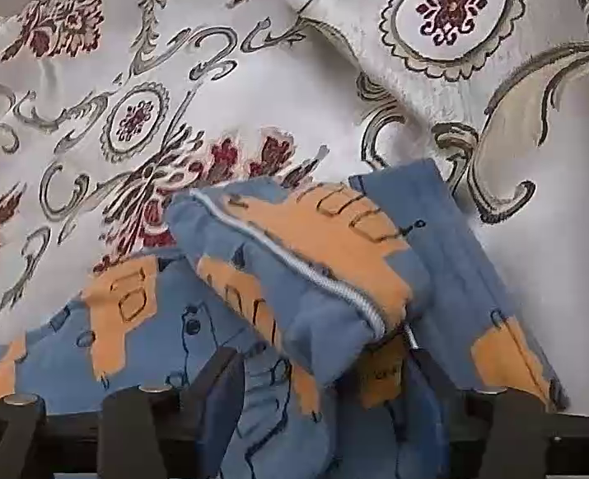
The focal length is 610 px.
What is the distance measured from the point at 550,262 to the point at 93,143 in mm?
373

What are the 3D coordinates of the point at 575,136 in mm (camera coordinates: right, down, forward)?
(89, -32, 180)

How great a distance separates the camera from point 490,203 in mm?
202

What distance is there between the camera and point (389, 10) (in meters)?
0.280

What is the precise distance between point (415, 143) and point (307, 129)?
0.077m

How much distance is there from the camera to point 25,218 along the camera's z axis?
1.462 ft

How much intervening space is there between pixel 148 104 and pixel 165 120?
0.045m

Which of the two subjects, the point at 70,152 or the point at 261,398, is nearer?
the point at 261,398

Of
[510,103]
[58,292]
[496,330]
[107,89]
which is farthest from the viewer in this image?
[107,89]

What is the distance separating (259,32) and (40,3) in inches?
14.36

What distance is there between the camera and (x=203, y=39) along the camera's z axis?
45.7 centimetres

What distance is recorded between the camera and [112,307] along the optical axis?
0.887 feet

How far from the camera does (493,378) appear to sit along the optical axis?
0.474ft

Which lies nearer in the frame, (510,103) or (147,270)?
(510,103)

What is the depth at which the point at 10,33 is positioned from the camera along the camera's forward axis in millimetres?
654

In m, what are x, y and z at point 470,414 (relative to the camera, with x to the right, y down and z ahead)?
(0.030, 0.030, 0.099)

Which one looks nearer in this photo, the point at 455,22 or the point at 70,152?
the point at 455,22

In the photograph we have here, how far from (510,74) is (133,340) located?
0.605 ft

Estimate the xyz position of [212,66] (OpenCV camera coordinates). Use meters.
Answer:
(-0.057, -0.119, 0.413)

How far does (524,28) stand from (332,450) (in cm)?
16.0

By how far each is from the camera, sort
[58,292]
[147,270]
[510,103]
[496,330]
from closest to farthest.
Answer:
[496,330] < [510,103] < [147,270] < [58,292]

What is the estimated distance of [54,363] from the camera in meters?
0.269

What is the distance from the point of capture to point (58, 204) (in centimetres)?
43.3
